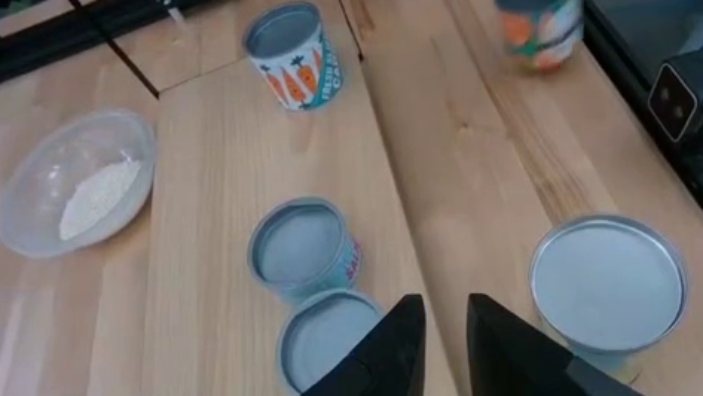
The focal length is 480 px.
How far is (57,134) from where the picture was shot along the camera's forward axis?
1.634 feet

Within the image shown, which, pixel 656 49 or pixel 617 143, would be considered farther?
pixel 656 49

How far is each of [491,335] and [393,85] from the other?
40.2cm

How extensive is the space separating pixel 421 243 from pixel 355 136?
0.10 meters

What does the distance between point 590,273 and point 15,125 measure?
2.260 ft

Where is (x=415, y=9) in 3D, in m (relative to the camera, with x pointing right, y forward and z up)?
(0.069, 0.517, 0.199)

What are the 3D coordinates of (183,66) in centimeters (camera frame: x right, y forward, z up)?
(-19.5, 59.6, 15.4)

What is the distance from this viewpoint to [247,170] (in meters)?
0.40

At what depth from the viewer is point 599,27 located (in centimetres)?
42.0

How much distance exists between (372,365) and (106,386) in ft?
1.26

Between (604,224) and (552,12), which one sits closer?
(604,224)

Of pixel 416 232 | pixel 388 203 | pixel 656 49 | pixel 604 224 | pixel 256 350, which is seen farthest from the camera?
pixel 656 49

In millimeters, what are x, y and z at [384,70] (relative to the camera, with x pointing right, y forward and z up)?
(33, 477, 123)

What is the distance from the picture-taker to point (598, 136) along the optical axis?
1.180 feet

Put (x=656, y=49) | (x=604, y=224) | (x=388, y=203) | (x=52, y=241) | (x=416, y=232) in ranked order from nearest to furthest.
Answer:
(x=604, y=224), (x=388, y=203), (x=416, y=232), (x=52, y=241), (x=656, y=49)

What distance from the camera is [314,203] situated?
0.31m

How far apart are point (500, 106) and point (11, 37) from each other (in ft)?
2.34

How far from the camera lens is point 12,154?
1.993ft

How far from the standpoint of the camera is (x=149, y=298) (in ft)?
1.17

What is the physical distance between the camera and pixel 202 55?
595 mm

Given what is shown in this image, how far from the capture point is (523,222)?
0.34 metres

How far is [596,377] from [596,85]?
386 millimetres

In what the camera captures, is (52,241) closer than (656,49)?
Yes
